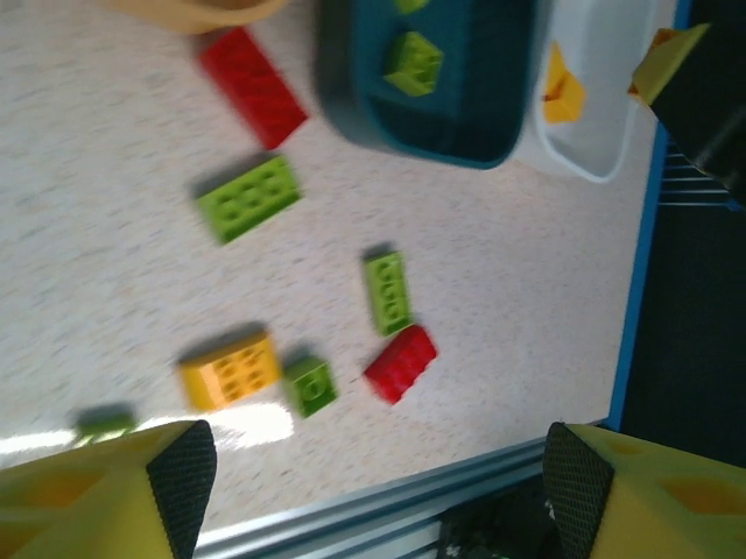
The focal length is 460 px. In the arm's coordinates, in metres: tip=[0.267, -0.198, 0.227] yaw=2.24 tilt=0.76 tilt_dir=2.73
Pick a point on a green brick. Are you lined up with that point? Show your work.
Green brick: at (246, 198)
Going straight down, the gripper lands at: (138, 296)
Offset right in the picture: about 0.062 m
Offset up in the picture: about 0.056 m
Picture right, in the arm's axes = (cos(yaw), sin(yaw)) = (cos(2.24), sin(2.24)) = (-0.620, 0.784)
Picture up, in the arm's axes = (-sin(yaw), cos(yaw)) = (-0.784, -0.620)
Move = offset right * picture right + offset up * picture up = 0.062 * (-0.620, 0.784) + 0.056 * (-0.784, -0.620) = (-0.082, 0.014) m
Target = tip + move = (0.267, -0.198) + (-0.082, 0.014) = (0.185, -0.184) m
Distance to move = sqrt((-0.082)^2 + 0.014^2) = 0.083 m
Lined up (within 0.02 m)? 0.083 >= 0.02, so no
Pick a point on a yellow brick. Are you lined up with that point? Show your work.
Yellow brick: at (229, 369)
Going straight down, the gripper lands at: (138, 296)
Offset right in the picture: about 0.044 m
Offset up in the picture: about -0.048 m
Picture right, in the arm's axes = (cos(yaw), sin(yaw)) = (cos(2.24), sin(2.24)) = (-0.620, 0.784)
Picture up, in the arm's axes = (-sin(yaw), cos(yaw)) = (-0.784, -0.620)
Move = offset right * picture right + offset up * picture up = 0.044 * (-0.620, 0.784) + (-0.048) * (-0.784, -0.620) = (0.010, 0.064) m
Target = tip + move = (0.267, -0.198) + (0.010, 0.064) = (0.277, -0.134) m
Distance to move = sqrt(0.010^2 + 0.064^2) = 0.065 m
Lined up (within 0.02 m)? 0.065 >= 0.02, so no
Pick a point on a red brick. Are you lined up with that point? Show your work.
Red brick: at (399, 362)
Going straight down, the gripper lands at: (138, 296)
Offset right in the picture: about 0.183 m
Offset up in the picture: about -0.072 m
Picture right, in the arm's axes = (cos(yaw), sin(yaw)) = (cos(2.24), sin(2.24)) = (-0.620, 0.784)
Picture up, in the arm's axes = (-sin(yaw), cos(yaw)) = (-0.784, -0.620)
Move = offset right * picture right + offset up * picture up = 0.183 * (-0.620, 0.784) + (-0.072) * (-0.784, -0.620) = (-0.057, 0.188) m
Target = tip + move = (0.267, -0.198) + (-0.057, 0.188) = (0.210, -0.010) m
Distance to move = sqrt((-0.057)^2 + 0.188^2) = 0.196 m
Lined up (within 0.02 m)? 0.196 >= 0.02, so no
